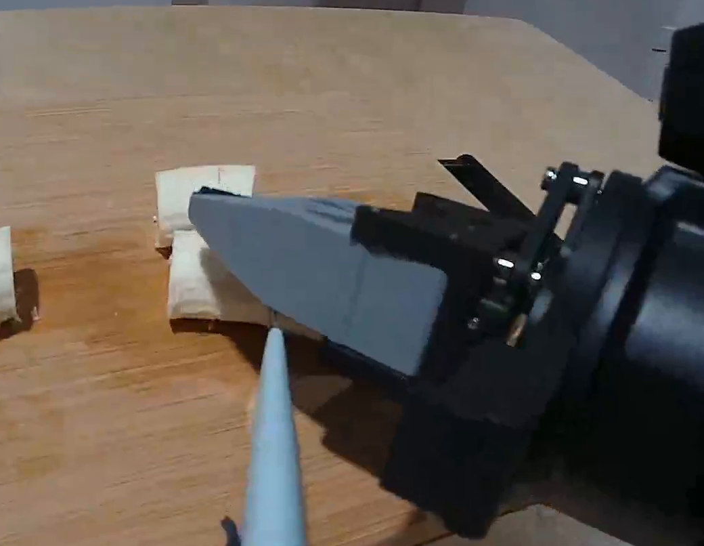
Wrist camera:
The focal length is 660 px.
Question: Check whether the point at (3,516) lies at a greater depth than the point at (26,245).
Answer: No

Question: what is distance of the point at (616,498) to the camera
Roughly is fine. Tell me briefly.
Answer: 13cm, roughly.

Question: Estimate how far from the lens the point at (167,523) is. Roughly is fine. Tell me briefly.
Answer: I'd say 16cm.

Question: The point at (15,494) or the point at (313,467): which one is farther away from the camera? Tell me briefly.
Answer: The point at (313,467) sits farther back.

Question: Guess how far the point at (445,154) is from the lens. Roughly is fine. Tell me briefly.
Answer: 41cm.

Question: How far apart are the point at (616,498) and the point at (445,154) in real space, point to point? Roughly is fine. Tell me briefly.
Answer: Around 30cm, point to point.

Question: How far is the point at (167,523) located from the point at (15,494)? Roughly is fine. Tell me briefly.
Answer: They're about 4cm apart.

